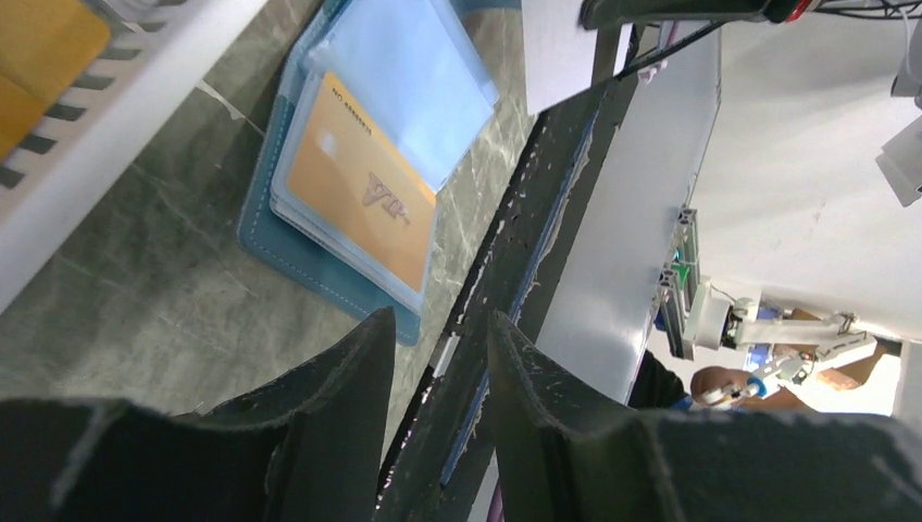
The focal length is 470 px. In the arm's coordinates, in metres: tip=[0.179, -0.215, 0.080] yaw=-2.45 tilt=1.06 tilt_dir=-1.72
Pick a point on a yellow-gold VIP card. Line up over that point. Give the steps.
Yellow-gold VIP card: at (353, 179)
Spot straight below the gripper: (348, 291)
Error right in the picture: about 0.013 m
Error up in the picture: about 0.040 m
Picture right, in the arm's axes = (cos(yaw), sin(yaw)) = (cos(-2.45), sin(-2.45)) = (-0.770, -0.638)
Picture up, in the arm's axes = (-sin(yaw), cos(yaw)) = (0.638, -0.770)
Move = error right * picture right + error up * picture up = 0.013 * (-0.770, -0.638) + 0.040 * (0.638, -0.770) = (0.016, -0.039) m
New position = tip + move = (0.179, -0.215) + (0.016, -0.039) = (0.195, -0.254) m
Length of the move = sqrt(0.016^2 + (-0.039)^2) = 0.042 m
Lined up to begin with (within 0.02 m)? 0.042 >= 0.02, so no
